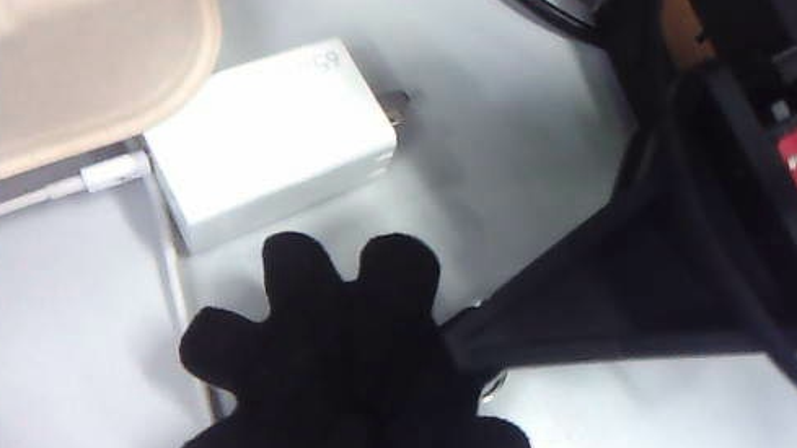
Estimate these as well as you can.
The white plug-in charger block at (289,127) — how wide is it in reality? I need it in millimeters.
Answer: 47 mm
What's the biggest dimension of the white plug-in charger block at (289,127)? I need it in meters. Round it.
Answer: 0.07 m
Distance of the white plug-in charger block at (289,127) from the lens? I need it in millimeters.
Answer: 222 mm
